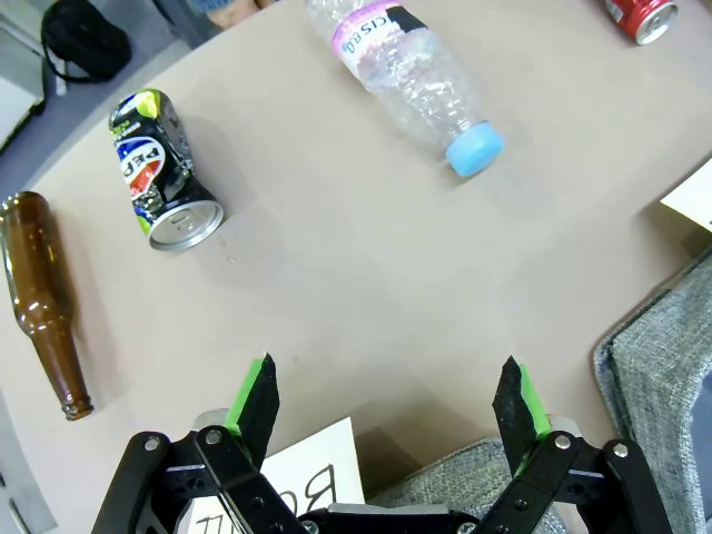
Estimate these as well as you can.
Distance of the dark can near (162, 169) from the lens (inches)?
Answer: That's 8.9 inches.
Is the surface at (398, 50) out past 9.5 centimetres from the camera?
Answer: yes
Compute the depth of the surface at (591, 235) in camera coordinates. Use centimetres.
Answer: I'd say 22.6 centimetres.
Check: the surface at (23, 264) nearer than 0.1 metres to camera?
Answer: no
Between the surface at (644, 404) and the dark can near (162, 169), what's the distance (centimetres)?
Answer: Looks like 30.2 centimetres.
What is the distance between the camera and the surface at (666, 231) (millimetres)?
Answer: Close to 216 millimetres.
